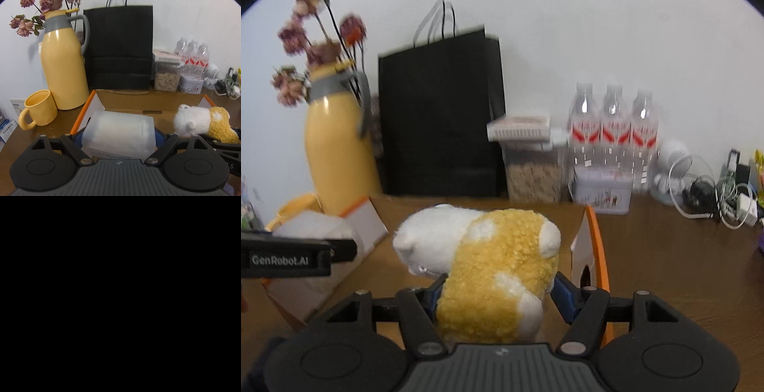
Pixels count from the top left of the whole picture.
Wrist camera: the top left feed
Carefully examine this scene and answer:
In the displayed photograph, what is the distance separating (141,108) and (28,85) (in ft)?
2.59

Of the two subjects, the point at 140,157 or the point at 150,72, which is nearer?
the point at 140,157

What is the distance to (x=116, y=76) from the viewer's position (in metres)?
0.42

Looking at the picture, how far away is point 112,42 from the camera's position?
1.195 feet

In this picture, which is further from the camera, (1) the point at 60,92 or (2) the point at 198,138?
(1) the point at 60,92

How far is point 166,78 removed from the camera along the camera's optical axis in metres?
0.40

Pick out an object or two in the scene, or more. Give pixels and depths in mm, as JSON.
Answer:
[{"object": "frosted plastic box", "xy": [119, 131], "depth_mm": 119}]

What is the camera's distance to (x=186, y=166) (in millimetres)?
48

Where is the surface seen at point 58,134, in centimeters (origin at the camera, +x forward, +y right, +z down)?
(25.6, -16.2, 8.9)

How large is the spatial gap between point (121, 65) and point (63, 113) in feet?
0.86

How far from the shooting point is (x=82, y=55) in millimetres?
299

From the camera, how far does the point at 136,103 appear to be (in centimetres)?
31.1

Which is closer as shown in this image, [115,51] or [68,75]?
[68,75]

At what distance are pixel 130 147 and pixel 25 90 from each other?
915 mm

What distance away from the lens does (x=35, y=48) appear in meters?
0.47

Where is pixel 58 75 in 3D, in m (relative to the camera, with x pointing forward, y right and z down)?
(0.279, -0.174, -0.070)

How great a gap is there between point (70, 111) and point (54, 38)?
0.23 metres

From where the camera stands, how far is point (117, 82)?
0.44m
